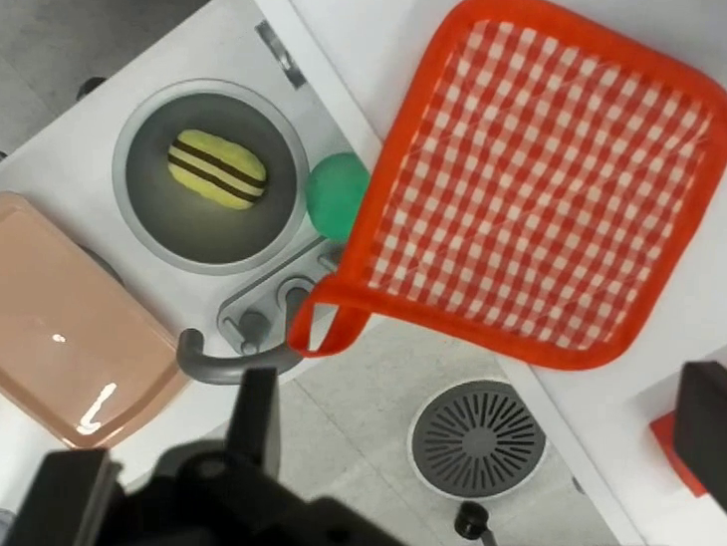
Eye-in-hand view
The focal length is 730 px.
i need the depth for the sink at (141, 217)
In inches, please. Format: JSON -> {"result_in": 24.3}
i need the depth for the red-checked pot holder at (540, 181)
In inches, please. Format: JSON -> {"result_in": 9.1}
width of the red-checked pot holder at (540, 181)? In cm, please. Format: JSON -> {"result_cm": 10.4}
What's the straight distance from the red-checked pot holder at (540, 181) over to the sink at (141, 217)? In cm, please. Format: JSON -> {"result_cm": 45.4}
